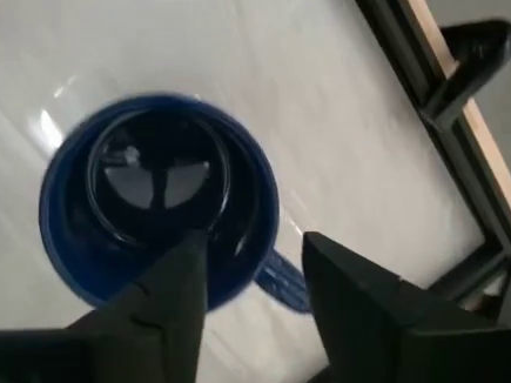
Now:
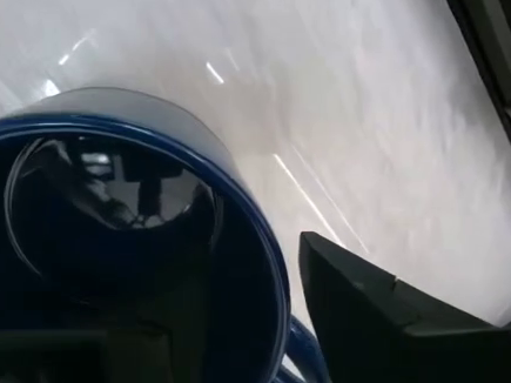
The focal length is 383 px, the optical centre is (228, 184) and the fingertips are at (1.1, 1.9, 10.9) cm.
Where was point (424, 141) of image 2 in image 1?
[370, 137]
